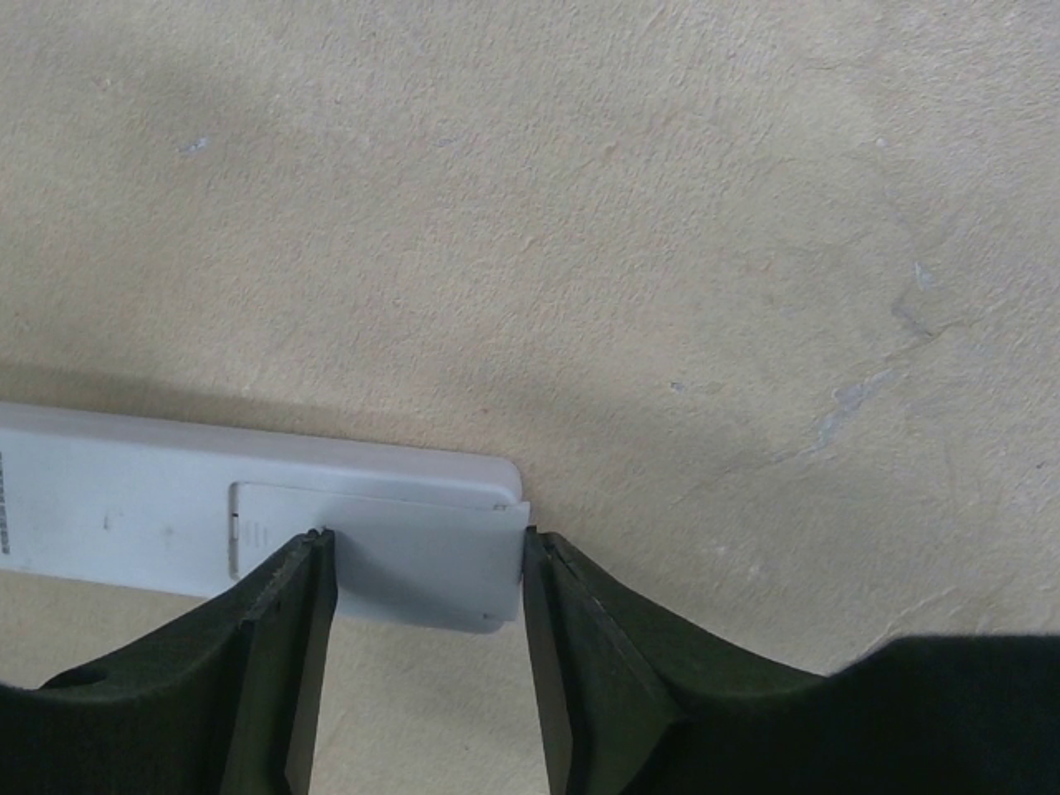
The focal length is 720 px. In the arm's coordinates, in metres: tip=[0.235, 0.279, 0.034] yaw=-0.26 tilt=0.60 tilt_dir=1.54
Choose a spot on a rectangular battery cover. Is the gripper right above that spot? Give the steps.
Rectangular battery cover: pixel (385, 534)
Spot straight below the gripper: (428, 533)
Gap right in the image: about -0.009 m
Gap up in the image: about -0.001 m
Image right, in the arm's axes = (cos(yaw), sin(yaw)) = (cos(-0.26), sin(-0.26)) = (0.966, -0.257)
Image up, in the arm's axes = (-sin(yaw), cos(yaw)) = (0.257, 0.966)
Move = gap right * image right + gap up * image up = -0.009 * (0.966, -0.257) + (-0.001) * (0.257, 0.966) = (-0.009, 0.001) m
New position = tip + move = (0.235, 0.279) + (-0.009, 0.001) = (0.226, 0.280) m
Distance to move = sqrt((-0.009)^2 + 0.001^2) = 0.009 m
Lined up (within 0.02 m)? 0.009 < 0.02, so yes
